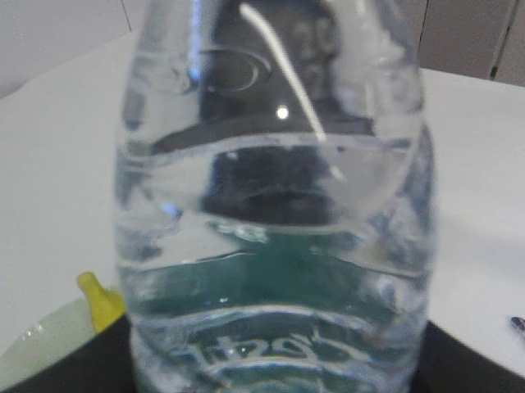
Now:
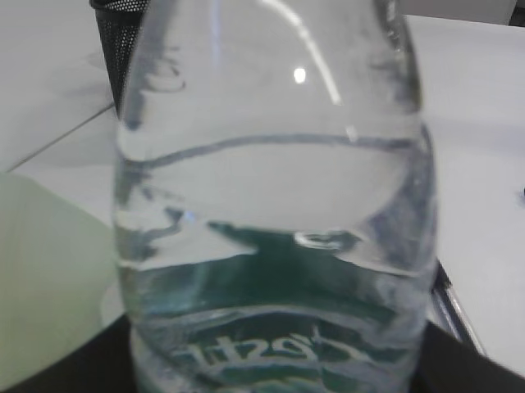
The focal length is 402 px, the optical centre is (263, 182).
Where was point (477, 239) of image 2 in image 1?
hidden
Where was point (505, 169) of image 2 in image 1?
[505, 299]
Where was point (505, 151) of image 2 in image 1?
[512, 280]
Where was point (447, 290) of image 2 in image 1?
out of view
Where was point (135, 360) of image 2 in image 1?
on the gripper
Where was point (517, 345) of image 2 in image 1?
out of view
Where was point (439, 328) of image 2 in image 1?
on the gripper
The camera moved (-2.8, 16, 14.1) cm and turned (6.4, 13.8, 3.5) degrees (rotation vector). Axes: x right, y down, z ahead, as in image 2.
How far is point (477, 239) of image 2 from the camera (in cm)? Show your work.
Match in image 1: hidden, so can't triangulate
Estimated depth: about 23.2 cm
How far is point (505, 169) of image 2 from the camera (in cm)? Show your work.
Match in image 1: (505, 299)
Lens distortion: small
With the camera's turn undone = (505, 299) rotated by (-6.4, -13.8, -3.5) degrees = (401, 323)
Parallax in y = 323 - 169 = 154 px
Pixels from centre = 323 - 182 = 141 px
Depth = (focal length * move down - pixels from centre * move ahead) / parallax = (402 * 16 - 141 * 14.1) / 154 = (6432 - 1988.1) / 154 = 4443.9 / 154 = 28.9 cm
